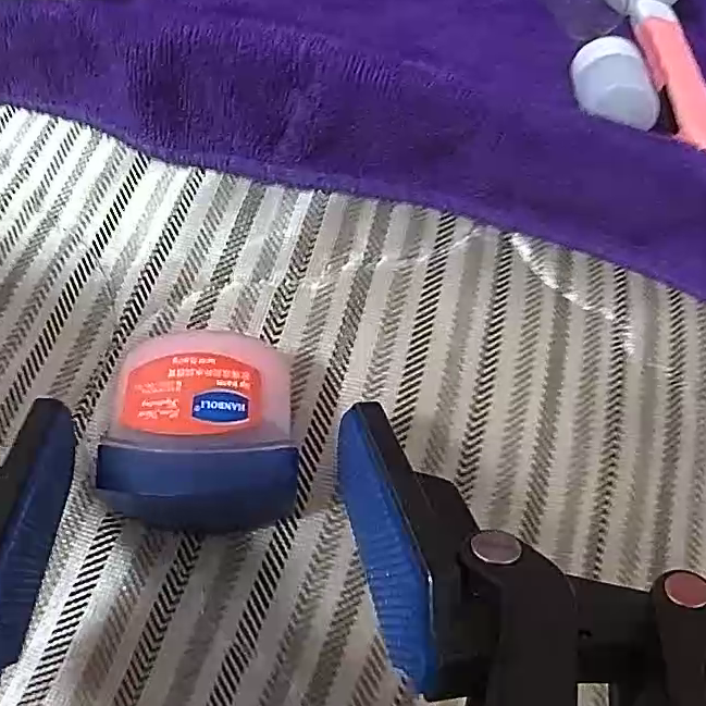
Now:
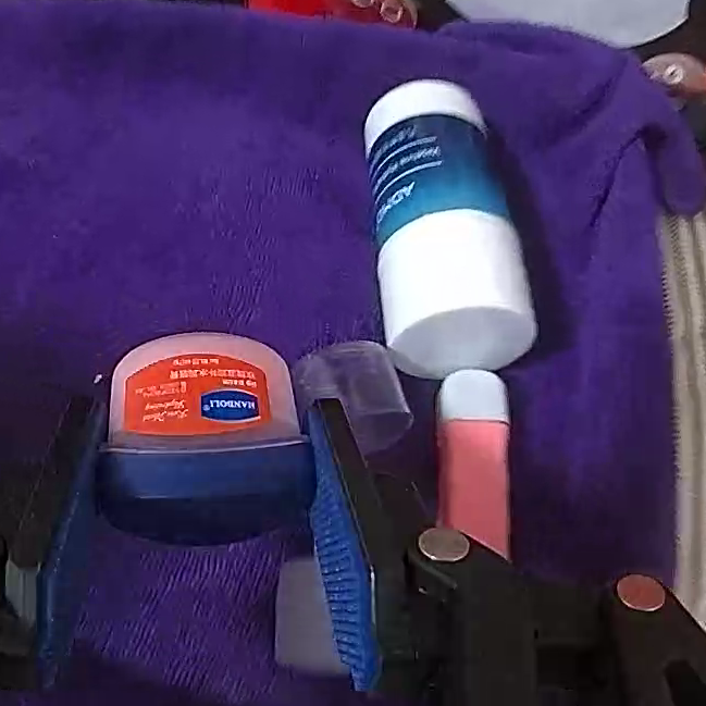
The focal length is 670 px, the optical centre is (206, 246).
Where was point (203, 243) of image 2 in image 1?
out of view
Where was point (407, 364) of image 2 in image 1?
out of view
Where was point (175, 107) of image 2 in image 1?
out of view
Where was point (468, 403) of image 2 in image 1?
[653, 13]
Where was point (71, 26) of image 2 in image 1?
out of view
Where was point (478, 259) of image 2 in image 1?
out of view
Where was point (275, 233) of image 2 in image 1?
out of view
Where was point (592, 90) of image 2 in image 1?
out of view
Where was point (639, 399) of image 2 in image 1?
out of view
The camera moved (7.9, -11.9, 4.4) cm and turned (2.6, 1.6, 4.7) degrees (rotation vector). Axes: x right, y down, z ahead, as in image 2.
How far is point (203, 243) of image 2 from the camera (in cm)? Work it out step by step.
In image 1: out of view, so can't triangulate
Depth ~ 19.4 cm
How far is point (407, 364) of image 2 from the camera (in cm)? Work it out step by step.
In image 1: out of view, so can't triangulate
Depth ~ 15.1 cm
